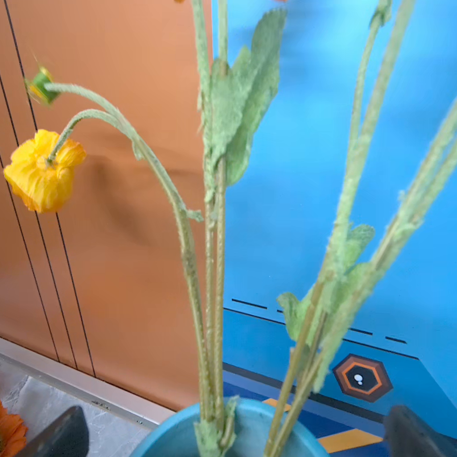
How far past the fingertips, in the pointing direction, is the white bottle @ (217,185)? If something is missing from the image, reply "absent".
absent

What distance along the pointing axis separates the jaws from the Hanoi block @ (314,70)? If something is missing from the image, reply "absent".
absent

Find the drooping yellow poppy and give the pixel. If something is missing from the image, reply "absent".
(45,171)

